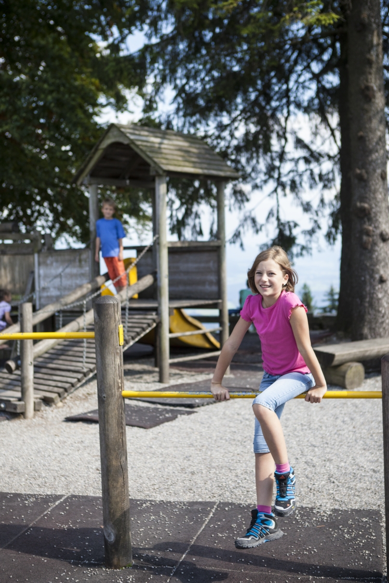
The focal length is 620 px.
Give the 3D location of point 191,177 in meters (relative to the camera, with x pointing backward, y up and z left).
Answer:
(-9.59, 1.77, 0.04)

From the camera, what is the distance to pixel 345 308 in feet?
43.7

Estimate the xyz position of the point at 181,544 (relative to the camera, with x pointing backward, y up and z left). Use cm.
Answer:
(-342, -141, 7)

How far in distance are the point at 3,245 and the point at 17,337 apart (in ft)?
28.4

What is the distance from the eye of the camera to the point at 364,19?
10.6 meters

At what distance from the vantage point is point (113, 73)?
1334 cm

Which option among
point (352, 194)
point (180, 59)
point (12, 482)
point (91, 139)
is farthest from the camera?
point (91, 139)

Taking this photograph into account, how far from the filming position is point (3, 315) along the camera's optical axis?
34.8ft

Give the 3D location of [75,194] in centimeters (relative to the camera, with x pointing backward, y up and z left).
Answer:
(-1702, 269, 330)

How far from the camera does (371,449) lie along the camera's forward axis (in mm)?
5402

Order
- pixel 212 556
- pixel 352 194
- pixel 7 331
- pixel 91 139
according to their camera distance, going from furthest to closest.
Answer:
pixel 91 139, pixel 352 194, pixel 7 331, pixel 212 556

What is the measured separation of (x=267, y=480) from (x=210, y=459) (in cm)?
217

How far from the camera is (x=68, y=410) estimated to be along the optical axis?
7.34 metres

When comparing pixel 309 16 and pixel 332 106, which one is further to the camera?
pixel 332 106

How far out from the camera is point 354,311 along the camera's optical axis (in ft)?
34.3

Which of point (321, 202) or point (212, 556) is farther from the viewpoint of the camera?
point (321, 202)

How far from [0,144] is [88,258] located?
7.47 meters

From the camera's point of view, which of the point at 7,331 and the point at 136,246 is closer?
the point at 7,331

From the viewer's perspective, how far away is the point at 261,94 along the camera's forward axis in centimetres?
1359

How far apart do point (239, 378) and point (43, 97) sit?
8.85 metres

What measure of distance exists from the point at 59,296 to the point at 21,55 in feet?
28.1

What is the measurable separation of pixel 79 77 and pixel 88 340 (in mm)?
11098

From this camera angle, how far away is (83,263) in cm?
1019
